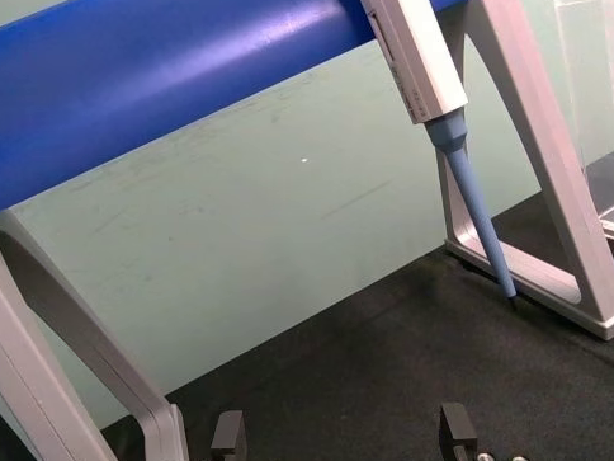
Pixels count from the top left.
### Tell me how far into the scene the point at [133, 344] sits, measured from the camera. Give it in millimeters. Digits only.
719

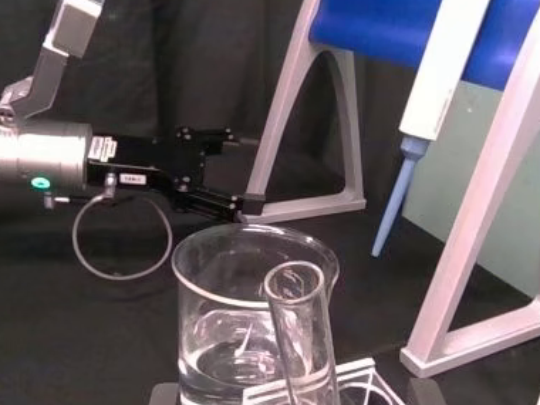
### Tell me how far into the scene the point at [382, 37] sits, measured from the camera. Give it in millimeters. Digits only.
491

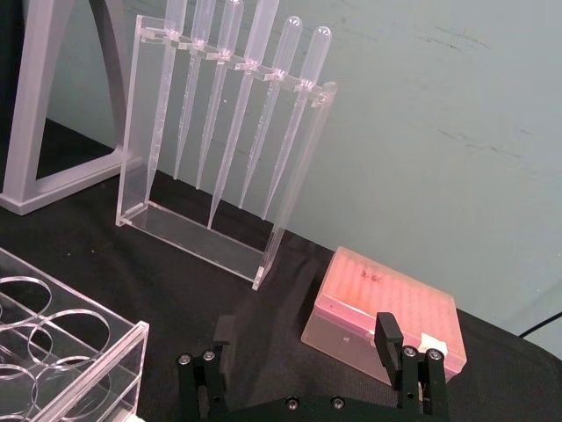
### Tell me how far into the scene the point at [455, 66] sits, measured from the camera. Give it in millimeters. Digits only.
525

